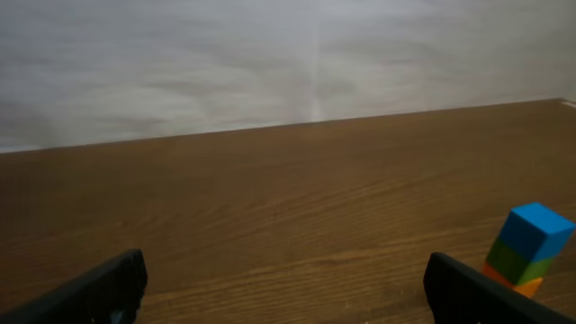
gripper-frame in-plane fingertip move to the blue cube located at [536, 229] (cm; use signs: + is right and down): 18, 6
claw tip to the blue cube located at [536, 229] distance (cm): 21
